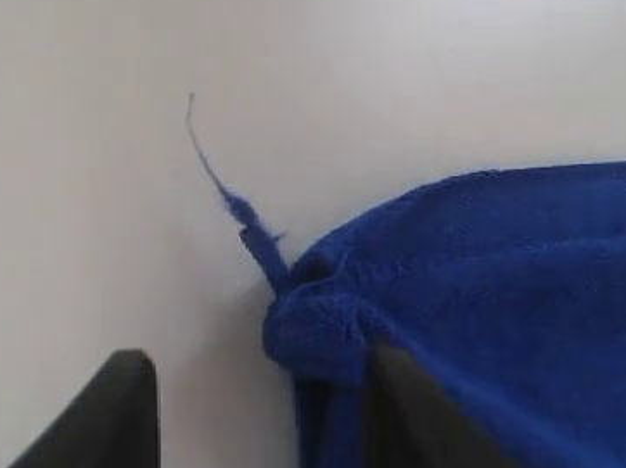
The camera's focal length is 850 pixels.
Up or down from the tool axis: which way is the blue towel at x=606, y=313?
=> down
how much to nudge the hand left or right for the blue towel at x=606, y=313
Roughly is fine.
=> 11 centimetres to the right
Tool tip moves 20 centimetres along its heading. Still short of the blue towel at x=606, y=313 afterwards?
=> nope
